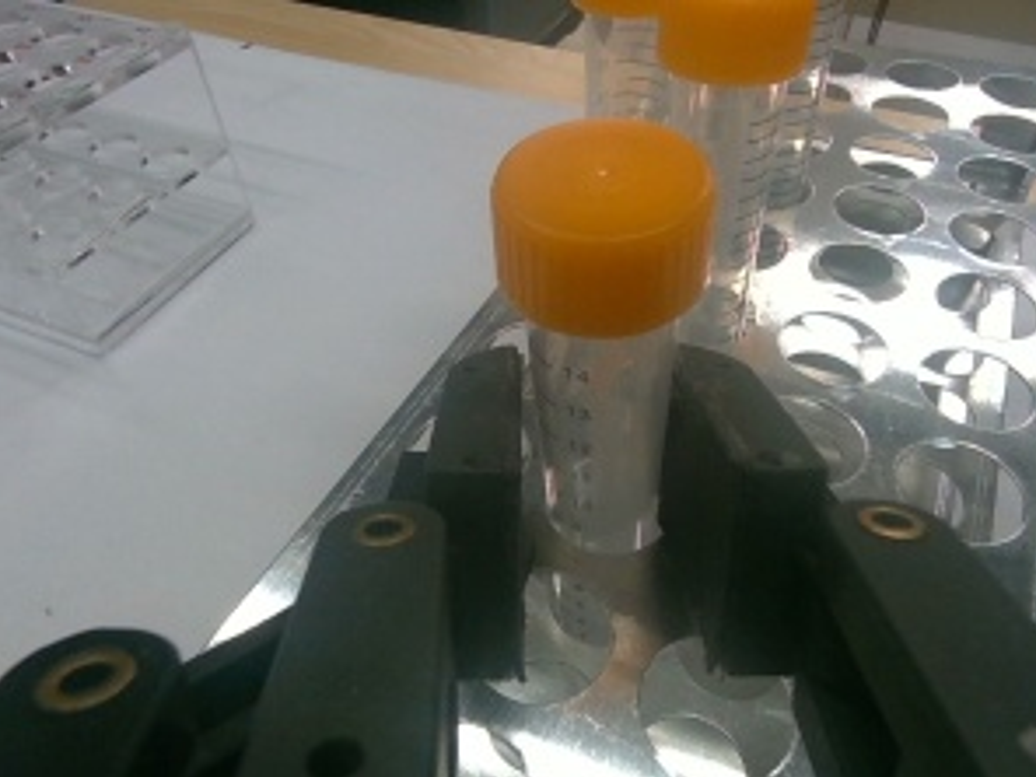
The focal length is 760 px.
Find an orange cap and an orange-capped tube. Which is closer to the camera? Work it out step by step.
Orange cap: at (733, 43), depth ≈ 9.9 cm
Orange-capped tube: at (603, 183), depth ≈ 6.9 cm
Comparison: 6.9 < 9.9
Closer: orange-capped tube
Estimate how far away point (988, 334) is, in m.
0.135
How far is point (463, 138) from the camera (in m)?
0.332
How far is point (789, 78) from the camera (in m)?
0.105
